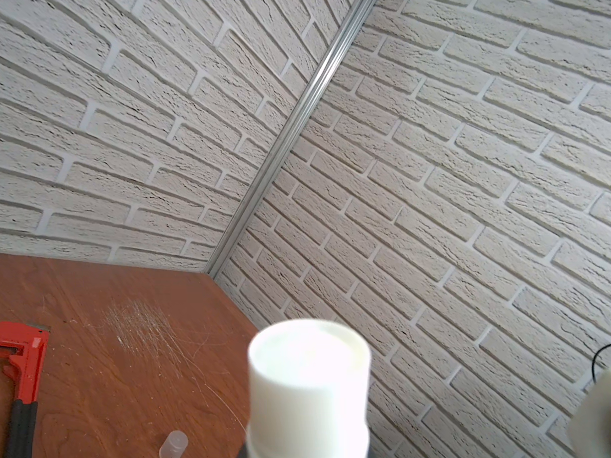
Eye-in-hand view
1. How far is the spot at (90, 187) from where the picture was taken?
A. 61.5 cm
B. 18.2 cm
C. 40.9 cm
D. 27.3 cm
A
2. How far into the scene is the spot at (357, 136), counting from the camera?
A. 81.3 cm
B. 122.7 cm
A
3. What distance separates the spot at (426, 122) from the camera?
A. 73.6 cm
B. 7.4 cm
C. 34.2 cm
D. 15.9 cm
A
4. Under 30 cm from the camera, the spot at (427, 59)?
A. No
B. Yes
A
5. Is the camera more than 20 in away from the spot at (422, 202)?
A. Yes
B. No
A
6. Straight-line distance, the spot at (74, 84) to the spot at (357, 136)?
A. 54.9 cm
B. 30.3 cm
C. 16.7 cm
A
